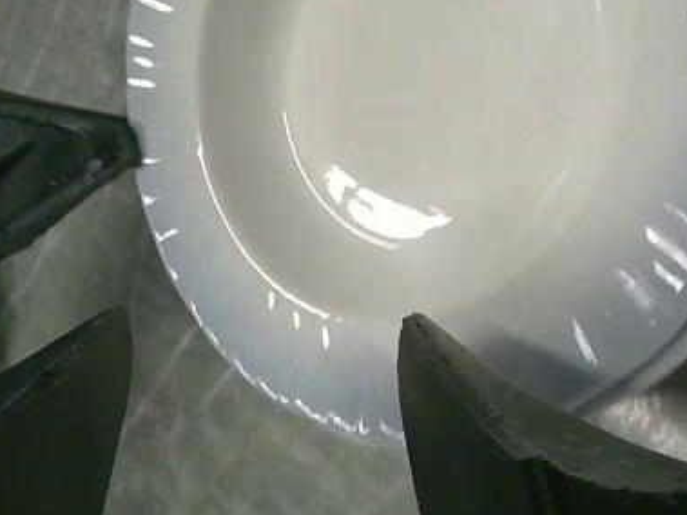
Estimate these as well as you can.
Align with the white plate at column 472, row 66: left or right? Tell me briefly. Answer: Easy: right.
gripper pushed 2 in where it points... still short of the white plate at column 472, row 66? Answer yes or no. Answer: yes
